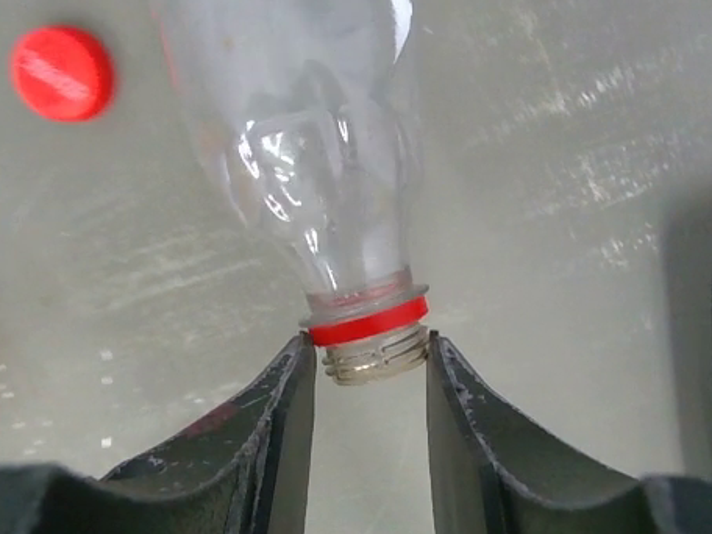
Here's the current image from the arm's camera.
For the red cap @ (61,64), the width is 31 mm.
